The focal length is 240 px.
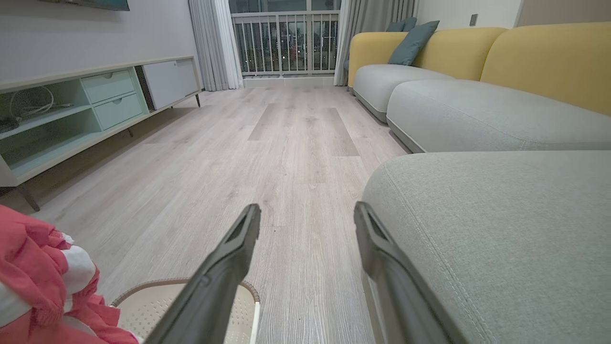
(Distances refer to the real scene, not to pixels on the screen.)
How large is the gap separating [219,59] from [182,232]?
3.290 metres

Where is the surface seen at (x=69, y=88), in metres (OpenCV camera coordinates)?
(-1.250, -0.439, 1.209)

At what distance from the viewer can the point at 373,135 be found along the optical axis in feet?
5.582

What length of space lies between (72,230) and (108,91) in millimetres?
895

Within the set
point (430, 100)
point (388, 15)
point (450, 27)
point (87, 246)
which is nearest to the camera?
point (87, 246)

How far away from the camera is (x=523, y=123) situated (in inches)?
28.24

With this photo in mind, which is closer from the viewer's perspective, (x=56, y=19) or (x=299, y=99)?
(x=56, y=19)

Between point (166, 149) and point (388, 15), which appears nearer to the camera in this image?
point (166, 149)

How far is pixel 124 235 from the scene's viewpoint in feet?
2.826

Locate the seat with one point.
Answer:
(501, 214)

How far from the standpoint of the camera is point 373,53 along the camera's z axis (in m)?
2.774

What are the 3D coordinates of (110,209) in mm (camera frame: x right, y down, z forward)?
(-848, 168, 1013)

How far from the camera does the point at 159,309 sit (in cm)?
51.2

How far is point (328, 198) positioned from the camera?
1.034 meters

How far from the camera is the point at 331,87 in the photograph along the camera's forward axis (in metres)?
3.566

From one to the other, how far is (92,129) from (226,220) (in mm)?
1092

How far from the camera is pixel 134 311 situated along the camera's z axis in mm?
485

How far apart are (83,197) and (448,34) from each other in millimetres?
2779

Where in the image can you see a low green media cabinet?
(72, 110)
